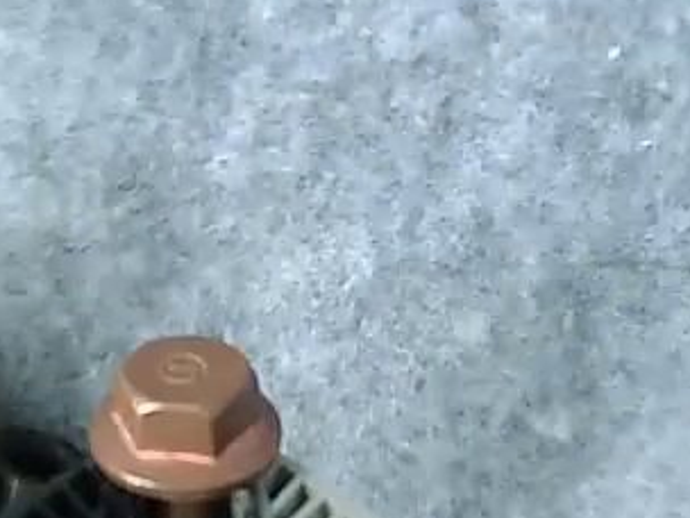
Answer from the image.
- the surface at (666, 82) depth (from camera) (inches): 5.7
- depth at the bolt at (184, 416) (inches): 4.3
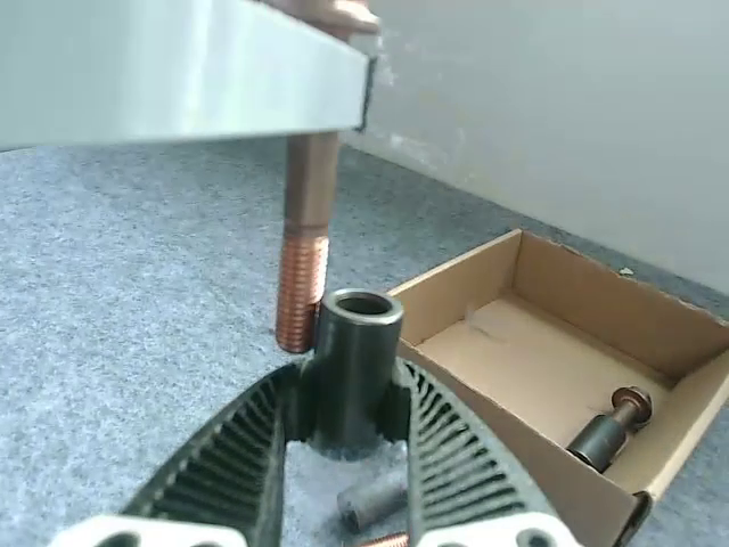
- the loose sleeve at (376, 497) depth (from camera) (inches): 8.8
- depth at the surface at (174, 242) (inches): 16.0
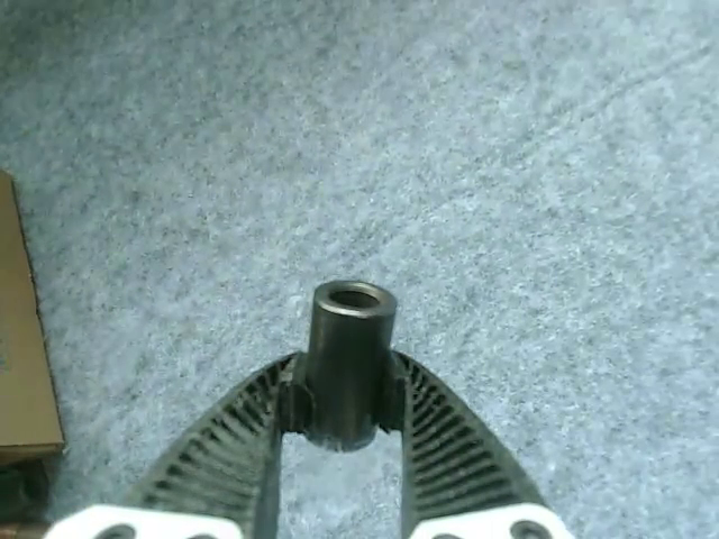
- the dark sleeve at (352, 326) depth (from camera) (inches): 3.9
- depth at the surface at (495, 312) (inches): 7.5
